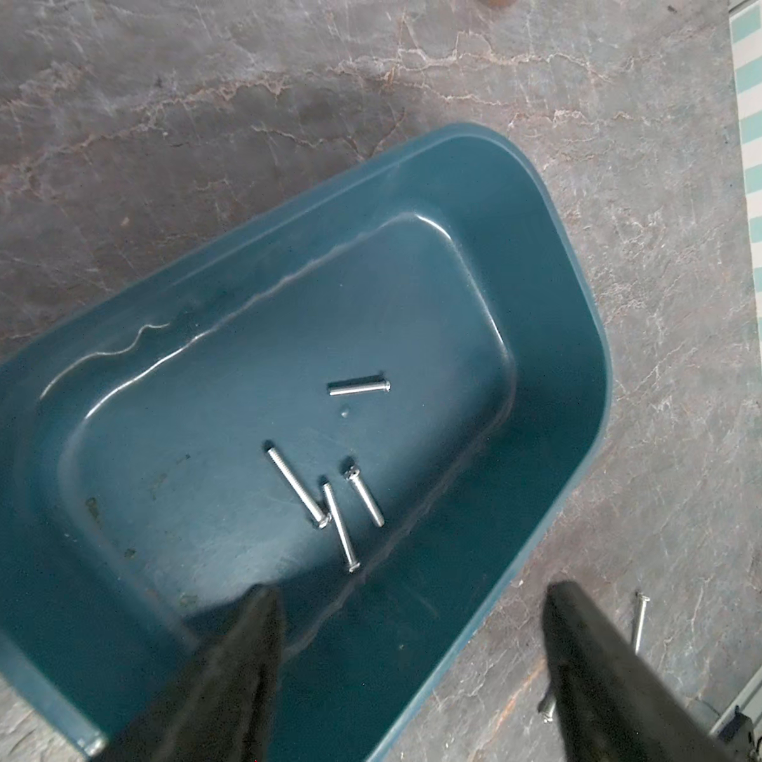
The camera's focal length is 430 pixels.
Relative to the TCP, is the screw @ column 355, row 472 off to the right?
No

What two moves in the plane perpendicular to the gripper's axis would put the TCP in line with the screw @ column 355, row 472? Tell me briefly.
Go 0.024 m to the left and 0.048 m down.

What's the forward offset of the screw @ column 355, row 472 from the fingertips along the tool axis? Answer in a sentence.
The fingertips would draw level with the screw @ column 355, row 472 after a forward move of 0.103 m.

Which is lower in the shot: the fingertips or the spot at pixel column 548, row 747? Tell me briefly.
The spot at pixel column 548, row 747 is lower in the shot.

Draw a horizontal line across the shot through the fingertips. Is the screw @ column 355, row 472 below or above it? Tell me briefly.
The screw @ column 355, row 472 appears above the fingertips in the shot.

